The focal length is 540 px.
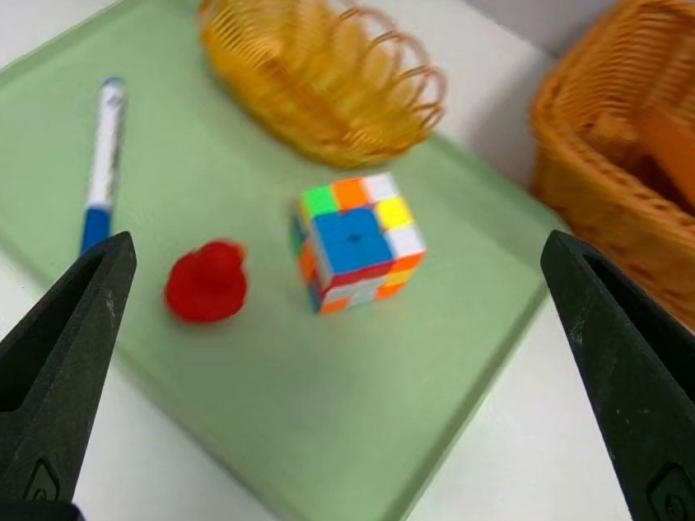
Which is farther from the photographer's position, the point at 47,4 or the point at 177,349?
the point at 47,4

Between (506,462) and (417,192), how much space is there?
18.3cm

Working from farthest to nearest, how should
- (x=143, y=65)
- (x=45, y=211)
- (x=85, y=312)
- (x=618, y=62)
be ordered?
(x=618, y=62)
(x=143, y=65)
(x=45, y=211)
(x=85, y=312)

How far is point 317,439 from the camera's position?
290 mm

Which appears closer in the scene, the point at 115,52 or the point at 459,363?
the point at 459,363

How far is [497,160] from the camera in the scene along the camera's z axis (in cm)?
41.8

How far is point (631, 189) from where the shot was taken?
307 mm

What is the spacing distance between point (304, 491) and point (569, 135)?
0.806ft

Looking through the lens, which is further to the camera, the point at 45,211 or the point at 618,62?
the point at 618,62

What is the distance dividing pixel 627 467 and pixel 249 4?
38.0 cm

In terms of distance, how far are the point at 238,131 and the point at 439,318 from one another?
0.189 m

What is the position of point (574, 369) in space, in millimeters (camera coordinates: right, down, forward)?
(140, 68, 347)

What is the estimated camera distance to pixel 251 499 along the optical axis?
0.269 meters

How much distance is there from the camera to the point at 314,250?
0.296m

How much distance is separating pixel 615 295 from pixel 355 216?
20.0cm

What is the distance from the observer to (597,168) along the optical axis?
312 mm

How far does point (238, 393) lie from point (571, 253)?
22.1cm

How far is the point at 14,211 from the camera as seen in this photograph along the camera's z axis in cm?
31.2

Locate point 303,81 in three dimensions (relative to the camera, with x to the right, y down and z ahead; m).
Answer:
(-0.033, -0.130, 0.389)

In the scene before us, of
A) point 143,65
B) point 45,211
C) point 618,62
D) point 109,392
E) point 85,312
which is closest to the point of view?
point 85,312

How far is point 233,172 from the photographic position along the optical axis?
360 millimetres

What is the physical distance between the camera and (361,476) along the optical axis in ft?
0.938

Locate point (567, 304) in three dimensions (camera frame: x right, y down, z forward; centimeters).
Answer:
(4.5, 0.9, 11.4)
